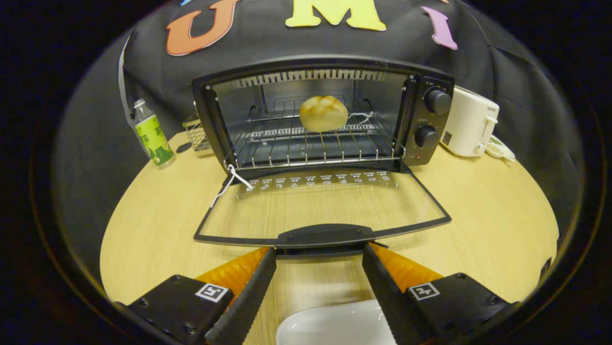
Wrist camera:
So which is further, the spot at (180, 206) or the spot at (182, 227)?
=> The spot at (180, 206).
Assess if the spot at (388, 192) is at a larger distance from the camera than the black toaster oven @ (419, 117). Answer yes or no.
=> Yes.
Find the distance between the spot at (319, 116) and the black toaster oven @ (419, 117).
=> 5.2 in.
The spot at (230, 230) or the spot at (359, 175), which one's closer?
=> The spot at (230, 230).
